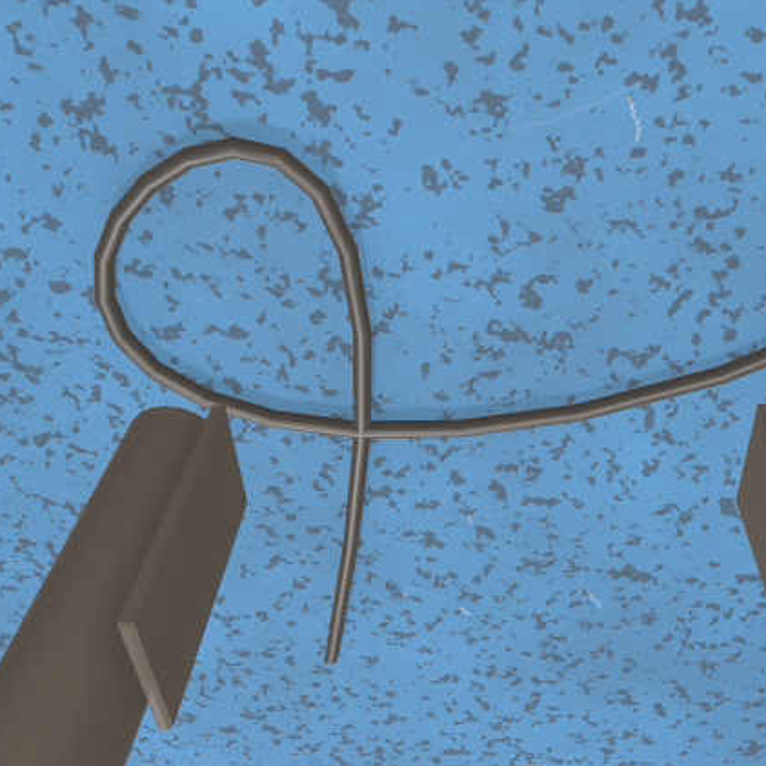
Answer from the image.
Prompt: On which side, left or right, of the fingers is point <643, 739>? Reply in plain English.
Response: Relative to the gripper, point <643, 739> is on the right.

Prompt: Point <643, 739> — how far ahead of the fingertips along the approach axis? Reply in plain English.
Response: The forward distance from the fingertips along the gripper's pointing direction to point <643, 739> is 2.7 inches.

